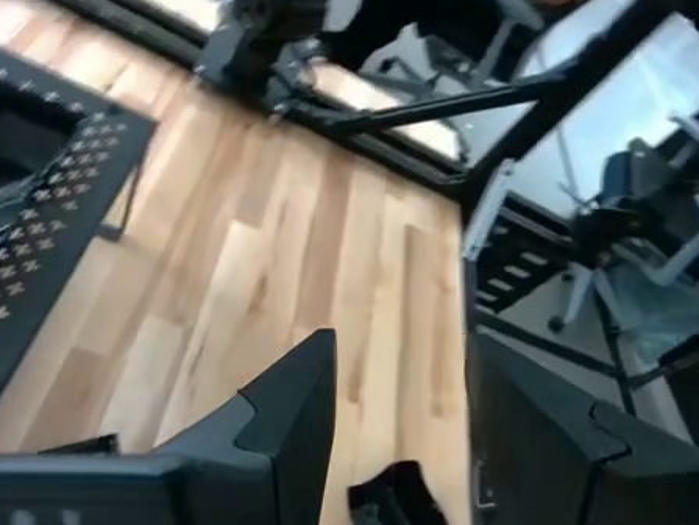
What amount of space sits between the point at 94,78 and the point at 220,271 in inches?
10.84

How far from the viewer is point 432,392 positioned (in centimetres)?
56.5

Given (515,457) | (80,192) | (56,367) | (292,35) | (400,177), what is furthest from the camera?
(400,177)

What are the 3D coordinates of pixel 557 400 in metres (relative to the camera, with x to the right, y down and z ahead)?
(0.031, 0.020, 0.073)

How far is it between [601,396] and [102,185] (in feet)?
7.18

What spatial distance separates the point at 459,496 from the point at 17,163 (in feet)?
1.55

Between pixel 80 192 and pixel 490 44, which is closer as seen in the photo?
pixel 80 192

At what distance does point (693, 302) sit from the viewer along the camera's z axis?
6.850 ft

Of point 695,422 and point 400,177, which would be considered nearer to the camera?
point 400,177

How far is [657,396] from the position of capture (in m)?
2.17

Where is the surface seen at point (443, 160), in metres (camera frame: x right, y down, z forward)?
(0.150, -0.162, 0.799)

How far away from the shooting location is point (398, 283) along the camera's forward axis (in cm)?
63.3

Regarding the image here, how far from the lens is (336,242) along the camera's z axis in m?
0.62

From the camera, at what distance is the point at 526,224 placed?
813mm

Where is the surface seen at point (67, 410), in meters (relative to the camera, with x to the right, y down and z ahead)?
(-0.216, 0.113, 0.391)

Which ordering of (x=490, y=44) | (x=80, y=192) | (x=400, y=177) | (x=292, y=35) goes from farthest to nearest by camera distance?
(x=490, y=44) > (x=400, y=177) > (x=292, y=35) > (x=80, y=192)

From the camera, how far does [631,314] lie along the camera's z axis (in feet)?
7.54

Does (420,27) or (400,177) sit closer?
(400,177)

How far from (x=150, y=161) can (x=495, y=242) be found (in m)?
0.54

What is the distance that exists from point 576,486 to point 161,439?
40.7 centimetres

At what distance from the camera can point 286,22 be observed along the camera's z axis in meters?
0.60

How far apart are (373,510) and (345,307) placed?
218mm

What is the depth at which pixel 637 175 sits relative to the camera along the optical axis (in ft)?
6.08
